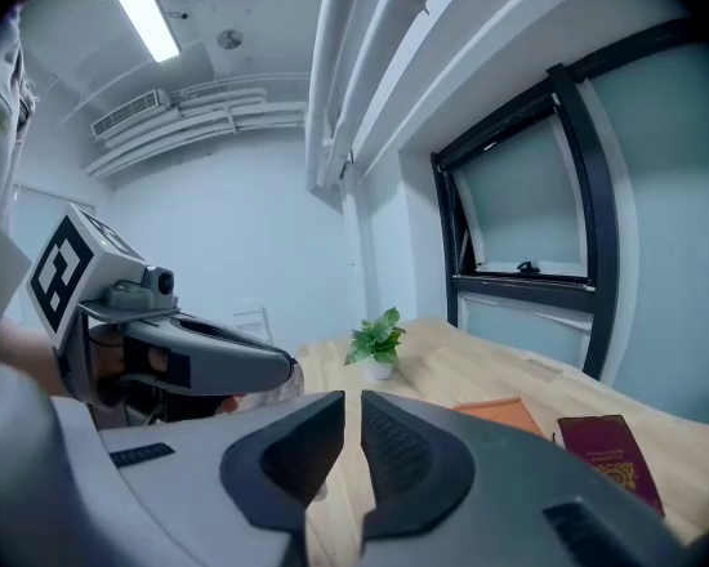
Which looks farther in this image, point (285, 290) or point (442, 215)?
point (285, 290)

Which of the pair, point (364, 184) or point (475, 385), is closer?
point (475, 385)

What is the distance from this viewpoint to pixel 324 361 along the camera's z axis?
2.338ft

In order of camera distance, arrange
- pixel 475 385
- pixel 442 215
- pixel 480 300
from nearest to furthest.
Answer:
1. pixel 475 385
2. pixel 480 300
3. pixel 442 215

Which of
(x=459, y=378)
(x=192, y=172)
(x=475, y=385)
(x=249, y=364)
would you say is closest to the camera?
(x=249, y=364)

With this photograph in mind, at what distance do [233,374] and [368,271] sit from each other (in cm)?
181.3

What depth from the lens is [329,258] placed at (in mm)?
2154

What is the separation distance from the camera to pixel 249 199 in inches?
75.43

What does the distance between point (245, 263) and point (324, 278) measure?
885mm

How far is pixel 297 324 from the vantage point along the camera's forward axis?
2.104 meters

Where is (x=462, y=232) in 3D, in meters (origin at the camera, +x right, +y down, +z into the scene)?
(0.730, -0.353, 1.223)

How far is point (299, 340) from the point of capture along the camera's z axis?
211.9cm

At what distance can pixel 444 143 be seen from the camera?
1.053 metres

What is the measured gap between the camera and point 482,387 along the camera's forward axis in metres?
0.423

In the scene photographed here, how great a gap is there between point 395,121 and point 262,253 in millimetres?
1717

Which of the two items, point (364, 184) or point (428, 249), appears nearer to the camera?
point (428, 249)

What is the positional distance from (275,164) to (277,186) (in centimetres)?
28.0

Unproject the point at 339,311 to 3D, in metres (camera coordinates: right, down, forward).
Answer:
(-0.170, 0.318, 2.208)

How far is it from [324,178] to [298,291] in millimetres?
1238

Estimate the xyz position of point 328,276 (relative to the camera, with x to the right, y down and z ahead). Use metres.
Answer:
(-0.294, -0.081, 2.157)

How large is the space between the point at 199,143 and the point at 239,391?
2.997 metres

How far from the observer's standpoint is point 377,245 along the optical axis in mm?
1796

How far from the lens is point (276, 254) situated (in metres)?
2.020
